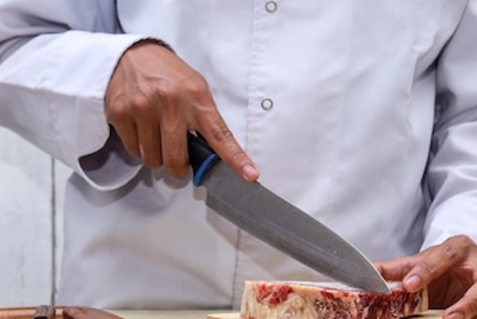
[INFO] camera-to-raw beef steak distance: 1.30 m
[INFO] required jaw opening for the chef knife: 0.04 m
[INFO] viewer distance to the chef knife: 1.36 m
[INFO] est. distance the raw beef steak located at [327, 302] to the chef knife located at [280, 222]: 0.09 m
